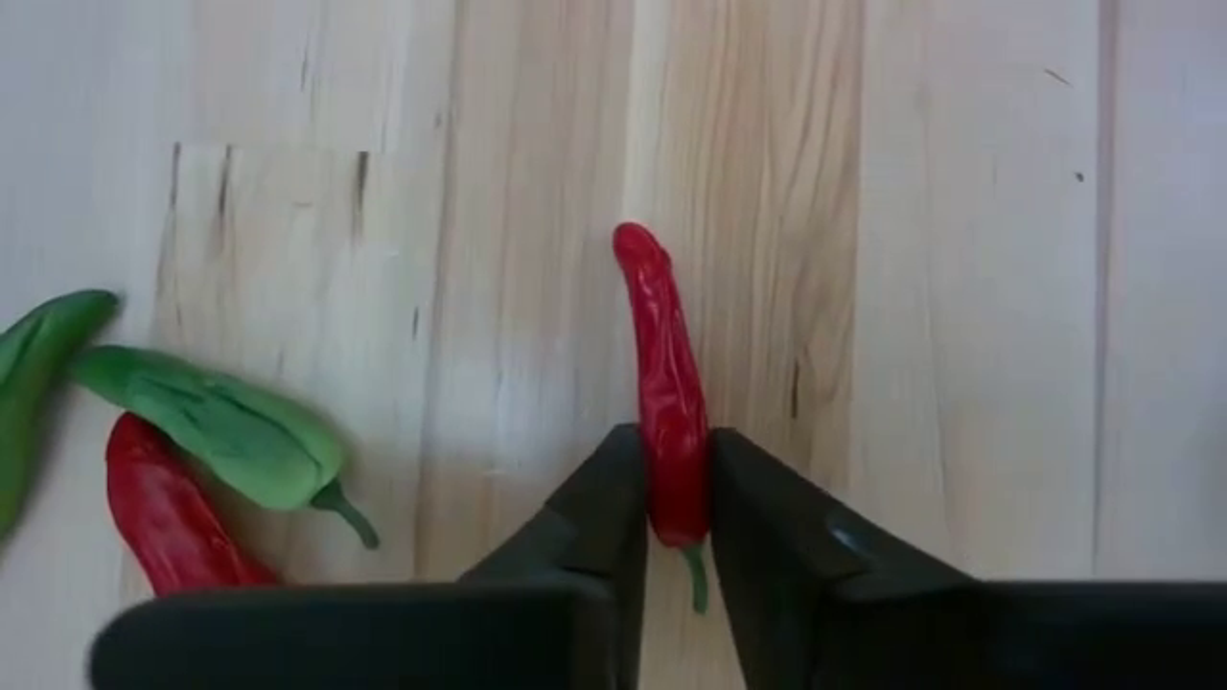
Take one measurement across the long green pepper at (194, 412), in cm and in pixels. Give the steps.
Actual size ≈ 5.3 cm
Endpoints: (80, 355), (339, 485)
Size in pixels = √((339 - 80)² + (485 - 355)²) = 290 px
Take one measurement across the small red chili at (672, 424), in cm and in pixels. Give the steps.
Actual size ≈ 6.8 cm
Endpoints: (646, 231), (697, 609)
Size in pixels = √((697 - 646)² + (609 - 231)²) = 381 px
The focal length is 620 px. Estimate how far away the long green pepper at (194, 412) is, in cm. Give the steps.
Depth = focal length × actual size / size in pixels = 620 × 5.3 / 290 = 11.3 cm
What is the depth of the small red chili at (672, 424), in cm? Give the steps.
Depth = focal length × actual size / size in pixels = 620 × 6.8 / 381 = 11.1 cm
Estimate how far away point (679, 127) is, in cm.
11.6
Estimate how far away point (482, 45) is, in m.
0.119
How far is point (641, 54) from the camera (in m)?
0.118
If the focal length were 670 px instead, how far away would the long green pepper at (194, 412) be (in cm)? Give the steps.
Depth = focal length × actual size / size in pixels = 670 × 5.3 / 290 = 12.2 cm
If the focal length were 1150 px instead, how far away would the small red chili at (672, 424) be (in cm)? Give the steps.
Depth = focal length × actual size / size in pixels = 1150 × 6.8 / 381 = 20.5 cm
